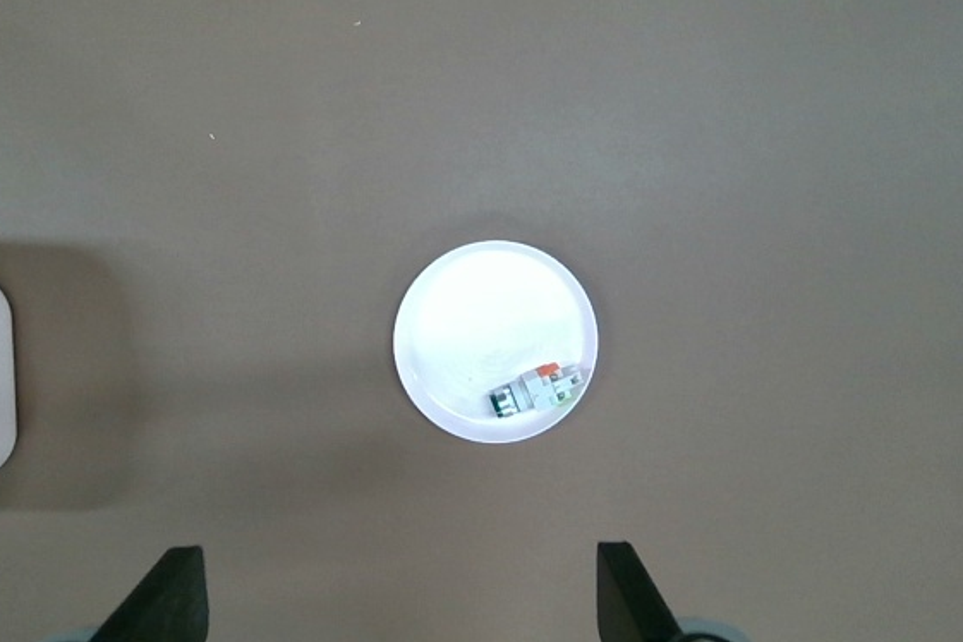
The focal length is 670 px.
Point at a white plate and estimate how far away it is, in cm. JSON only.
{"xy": [496, 311], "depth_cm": 61.0}
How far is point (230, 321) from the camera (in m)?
0.621
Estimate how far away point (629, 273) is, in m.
0.609
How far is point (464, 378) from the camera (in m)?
0.617
